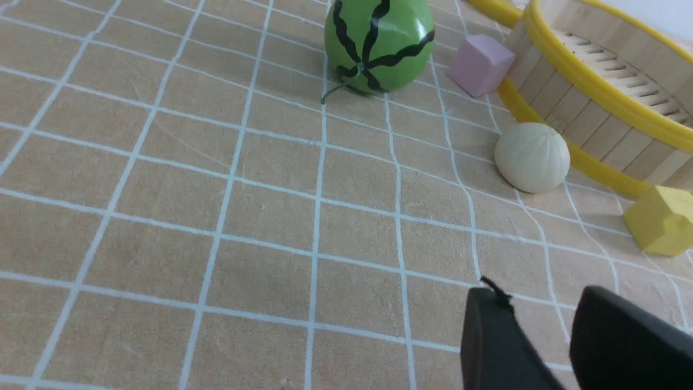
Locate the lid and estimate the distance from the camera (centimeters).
I can't find the lid in this picture.

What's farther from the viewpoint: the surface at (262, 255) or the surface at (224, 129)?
the surface at (224, 129)

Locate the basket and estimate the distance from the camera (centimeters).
(595, 95), 35.7 cm

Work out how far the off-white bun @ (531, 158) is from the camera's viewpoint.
33.1 cm

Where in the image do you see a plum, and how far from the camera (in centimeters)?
I don't see a plum.

